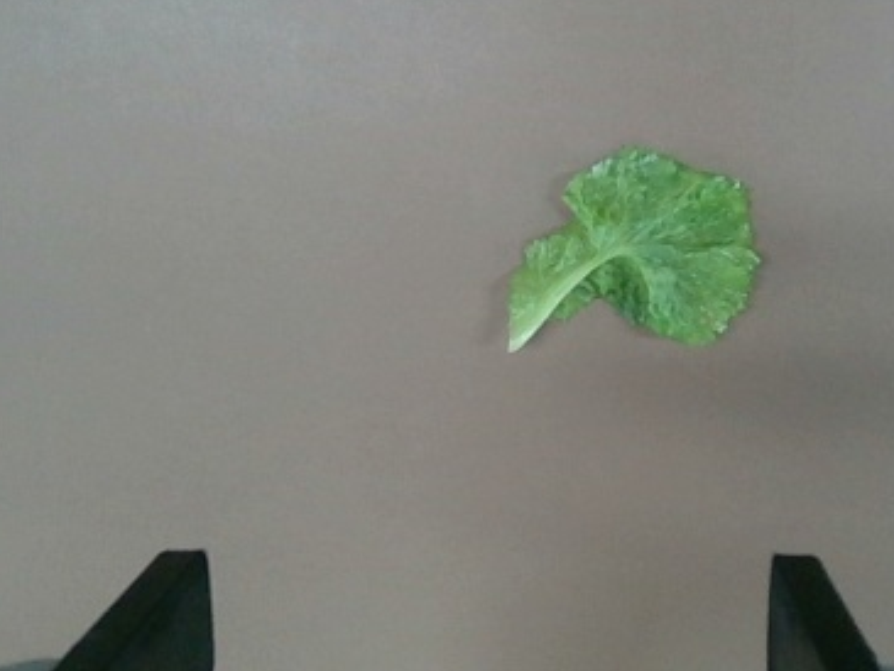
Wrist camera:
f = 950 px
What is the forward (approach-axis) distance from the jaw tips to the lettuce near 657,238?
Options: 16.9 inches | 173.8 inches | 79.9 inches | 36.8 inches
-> 16.9 inches
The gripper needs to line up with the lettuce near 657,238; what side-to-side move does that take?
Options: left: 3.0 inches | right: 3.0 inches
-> right: 3.0 inches
